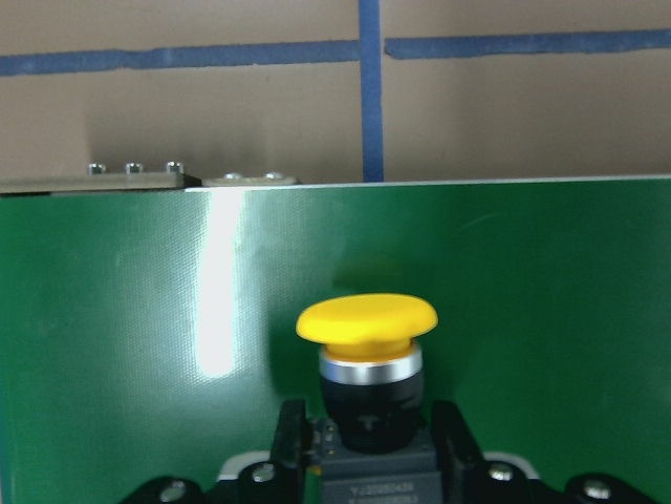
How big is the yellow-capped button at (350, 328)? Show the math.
Actual size ≈ 4.2 cm
Endpoints: (297, 328), (432, 328)
Apparent size = 432 - 297 = 135 px
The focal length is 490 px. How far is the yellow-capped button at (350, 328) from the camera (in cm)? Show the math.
Distance = focal length * actual size / apparent size = 490 * 4.2 / 135 = 15.2 cm
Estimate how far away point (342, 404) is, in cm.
14.1
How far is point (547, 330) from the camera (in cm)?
17.3
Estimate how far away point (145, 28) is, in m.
0.24
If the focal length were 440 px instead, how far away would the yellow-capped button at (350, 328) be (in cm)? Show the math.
Distance = focal length * actual size / apparent size = 440 * 4.2 / 135 = 13.7 cm
